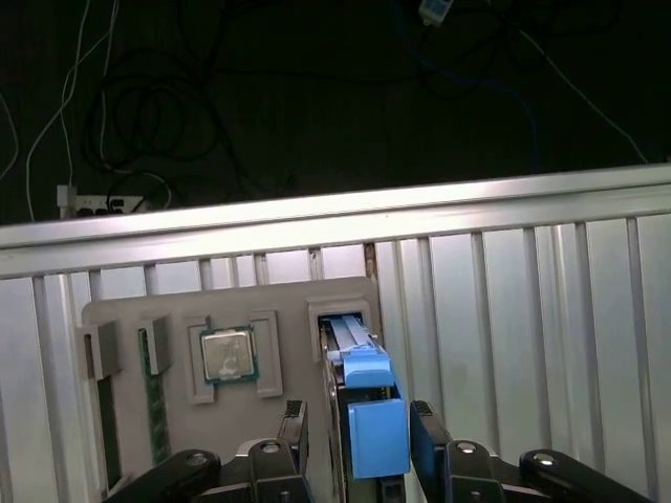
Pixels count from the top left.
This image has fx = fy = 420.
Question: depth check: the processor chip seen at (228, 353) vs the disk seen at (367, 420), which is farther
Answer: the processor chip

Question: Checking: how far is the spot at (156, 370) from my camera right now (millimeters)? Roughly is fine. Write numbers in words.
Answer: two hundred sixty-seven millimetres

Question: If I drew a straight line from the spot at (156, 370) to the grey holder tray seen at (284, 315), how long would it be (millimeters)? Roughly is fine. Write numbers in words.
Answer: eighty-nine millimetres

Question: How much distance separates the camera from the grey holder tray seen at (284, 315) (millimeters)? Roughly is fine. Write numbers in words.
Answer: two hundred eighty-nine millimetres

